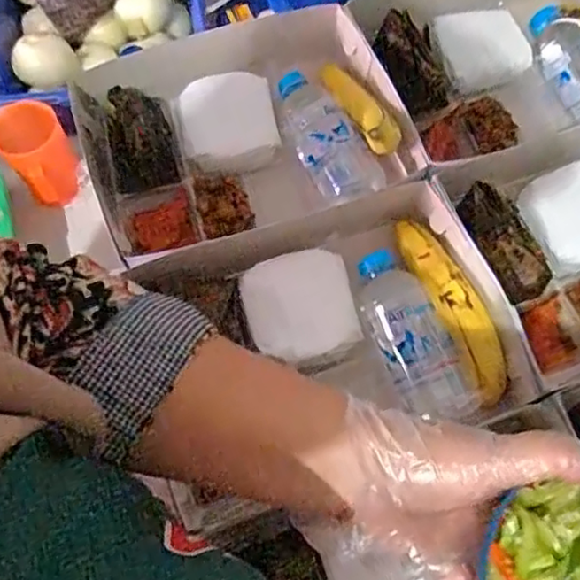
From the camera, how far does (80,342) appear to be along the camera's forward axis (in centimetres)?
30.9

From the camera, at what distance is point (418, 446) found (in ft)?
0.98

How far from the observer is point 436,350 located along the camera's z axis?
1.630 ft

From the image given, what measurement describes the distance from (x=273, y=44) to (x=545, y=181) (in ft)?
0.99

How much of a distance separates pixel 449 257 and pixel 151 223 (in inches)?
10.65

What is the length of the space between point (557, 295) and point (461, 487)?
0.959 feet

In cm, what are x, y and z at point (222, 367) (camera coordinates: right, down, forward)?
(-3.5, 4.0, 32.6)

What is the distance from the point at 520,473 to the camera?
0.29 m

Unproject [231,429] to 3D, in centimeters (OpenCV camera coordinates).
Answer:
(-2.9, 6.8, 31.0)

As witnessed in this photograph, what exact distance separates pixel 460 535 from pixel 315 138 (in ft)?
1.18

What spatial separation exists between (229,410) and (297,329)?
21.1 cm

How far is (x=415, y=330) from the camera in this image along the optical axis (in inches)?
19.51

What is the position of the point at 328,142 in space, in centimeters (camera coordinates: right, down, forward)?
(3.5, -13.5, 55.5)

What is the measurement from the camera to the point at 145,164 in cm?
57.2

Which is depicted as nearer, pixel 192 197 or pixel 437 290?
pixel 437 290

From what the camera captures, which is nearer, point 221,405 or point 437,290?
point 221,405

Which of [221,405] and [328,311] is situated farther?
[328,311]

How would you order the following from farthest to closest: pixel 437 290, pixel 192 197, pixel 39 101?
1. pixel 39 101
2. pixel 192 197
3. pixel 437 290

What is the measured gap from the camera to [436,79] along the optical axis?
579mm

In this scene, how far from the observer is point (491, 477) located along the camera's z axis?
11.53 inches

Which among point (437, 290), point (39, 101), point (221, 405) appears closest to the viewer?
point (221, 405)

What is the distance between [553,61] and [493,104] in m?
0.11

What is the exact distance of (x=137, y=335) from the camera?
1.063 ft
